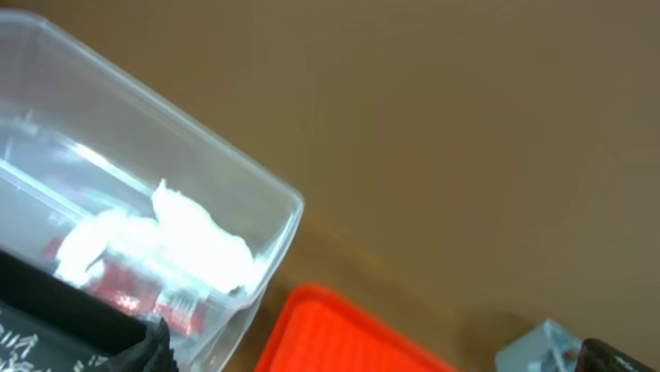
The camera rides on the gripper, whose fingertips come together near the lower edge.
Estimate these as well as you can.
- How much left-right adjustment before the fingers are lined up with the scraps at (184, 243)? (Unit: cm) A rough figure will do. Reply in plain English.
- Centering the tool tip on the scraps at (184, 243) calls for a sideways translation of 19 cm left.
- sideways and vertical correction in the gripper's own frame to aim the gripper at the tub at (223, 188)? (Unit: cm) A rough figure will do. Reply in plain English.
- The alignment correction needed for the tub at (223, 188) in the gripper frame is 16 cm left and 10 cm down.
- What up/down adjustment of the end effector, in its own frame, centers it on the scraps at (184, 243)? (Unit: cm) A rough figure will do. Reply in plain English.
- In gripper coordinates, the vertical correction needed to align with the scraps at (184, 243) is 13 cm down.
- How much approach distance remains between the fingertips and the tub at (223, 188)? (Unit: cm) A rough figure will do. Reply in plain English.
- Depth-wise, along the approach, the tub at (223, 188) lies in front of the fingers by 34 cm.
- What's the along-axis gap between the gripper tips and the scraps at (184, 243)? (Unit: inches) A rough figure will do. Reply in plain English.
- The forward distance from the fingertips along the gripper's axis to the scraps at (184, 243) is 11 in.
